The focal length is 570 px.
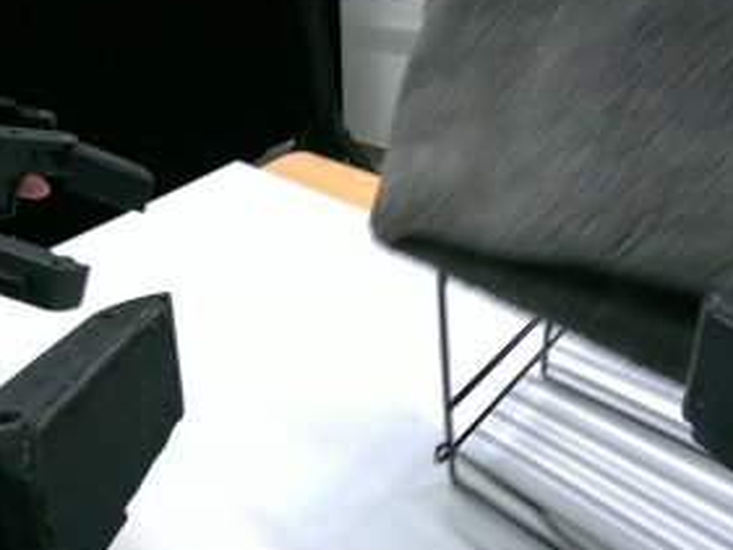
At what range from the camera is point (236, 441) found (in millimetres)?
376

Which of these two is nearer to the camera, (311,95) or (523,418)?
(523,418)

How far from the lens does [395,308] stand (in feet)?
1.542

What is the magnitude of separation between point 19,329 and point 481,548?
431mm

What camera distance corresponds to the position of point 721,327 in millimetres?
82

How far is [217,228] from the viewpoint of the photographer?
614 mm

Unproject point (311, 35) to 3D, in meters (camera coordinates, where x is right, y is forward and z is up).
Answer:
(-0.150, 1.559, 0.660)

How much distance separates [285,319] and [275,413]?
0.329 feet

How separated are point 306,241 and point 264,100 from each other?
1.253 meters

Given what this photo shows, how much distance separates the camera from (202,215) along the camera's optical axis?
2.115 feet

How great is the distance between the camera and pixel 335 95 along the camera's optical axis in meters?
1.676

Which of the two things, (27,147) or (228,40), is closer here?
(27,147)

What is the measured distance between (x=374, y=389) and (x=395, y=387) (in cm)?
1.5

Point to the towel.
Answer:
[676,134]

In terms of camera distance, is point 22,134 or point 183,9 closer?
point 22,134

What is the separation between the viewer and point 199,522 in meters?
0.331

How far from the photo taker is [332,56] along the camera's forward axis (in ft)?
5.381

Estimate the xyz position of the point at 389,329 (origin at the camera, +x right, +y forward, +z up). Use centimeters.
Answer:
(1.9, 44.9, -4.3)
